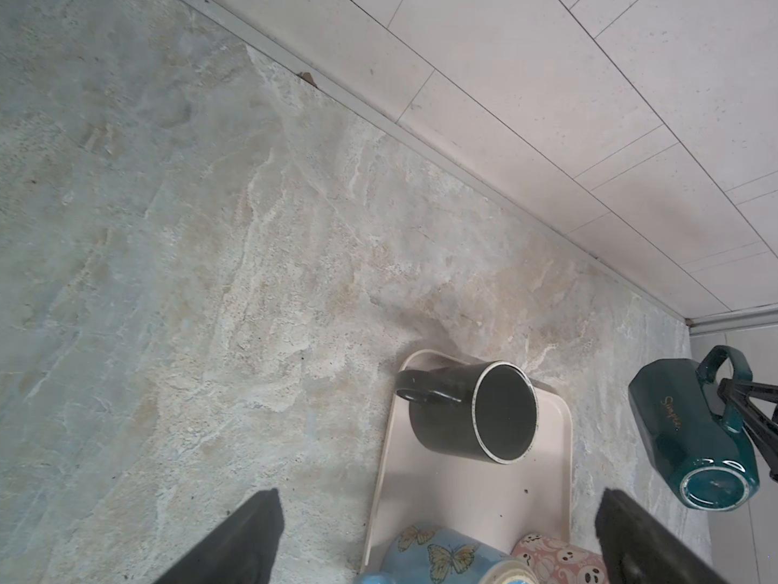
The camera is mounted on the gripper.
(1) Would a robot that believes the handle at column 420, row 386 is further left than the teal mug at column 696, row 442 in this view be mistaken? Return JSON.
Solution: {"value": "no"}
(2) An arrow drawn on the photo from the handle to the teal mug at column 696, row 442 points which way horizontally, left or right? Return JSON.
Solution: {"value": "right"}
